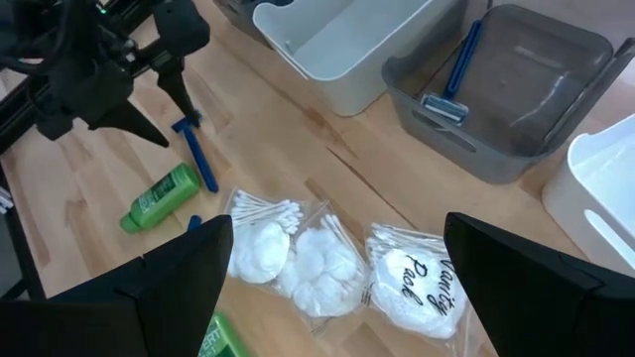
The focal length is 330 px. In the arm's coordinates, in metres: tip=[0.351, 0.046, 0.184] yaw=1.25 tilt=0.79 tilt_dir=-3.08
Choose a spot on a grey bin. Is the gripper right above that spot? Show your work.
Grey bin: at (546, 67)
Going straight down, the gripper lands at: (402, 270)
Gap right in the image ≈ 0.145 m
Gap up in the image ≈ 0.182 m
Image right, in the arm's axes = (cos(yaw), sin(yaw)) = (cos(1.25), sin(1.25)) = (0.315, 0.949)
Image up, in the arm's axes = (-sin(yaw), cos(yaw)) = (-0.949, 0.315)
Move = gap right × image right + gap up × image up = 0.145 × (0.315, 0.949) + 0.182 × (-0.949, 0.315) = (-0.127, 0.195) m
Target = tip + move = (0.351, 0.046) + (-0.127, 0.195) = (0.224, 0.241) m
Length of the move = √((-0.127)² + 0.195²) = 0.233 m
Lined up (within 0.02 m)? 0.233 ≥ 0.02, so no
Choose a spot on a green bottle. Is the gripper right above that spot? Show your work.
Green bottle: at (177, 186)
Going straight down, the gripper lands at: (402, 270)
Gap right in the image ≈ -0.230 m
Gap up in the image ≈ 0.092 m
Image right, in the arm's axes = (cos(yaw), sin(yaw)) = (cos(1.25), sin(1.25)) = (0.315, 0.949)
Image up, in the arm's axes = (-sin(yaw), cos(yaw)) = (-0.949, 0.315)
Move = gap right × image right + gap up × image up = -0.230 × (0.315, 0.949) + 0.092 × (-0.949, 0.315) = (-0.160, -0.189) m
Target = tip + move = (0.351, 0.046) + (-0.160, -0.189) = (0.191, -0.143) m
Length of the move = √((-0.160)² + (-0.189)²) = 0.248 m
Lined up (within 0.02 m)? 0.248 ≥ 0.02, so no
